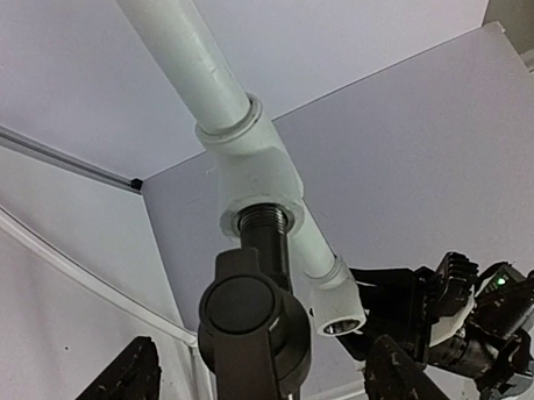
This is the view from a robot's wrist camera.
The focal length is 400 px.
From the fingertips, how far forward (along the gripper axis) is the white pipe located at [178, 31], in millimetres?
82 mm
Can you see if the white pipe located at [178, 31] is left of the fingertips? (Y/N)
Y
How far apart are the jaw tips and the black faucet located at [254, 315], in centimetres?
2.2 cm
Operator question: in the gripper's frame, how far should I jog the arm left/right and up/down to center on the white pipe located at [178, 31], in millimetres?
33 mm to the left, 67 mm up
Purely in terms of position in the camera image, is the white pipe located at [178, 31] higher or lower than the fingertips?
higher
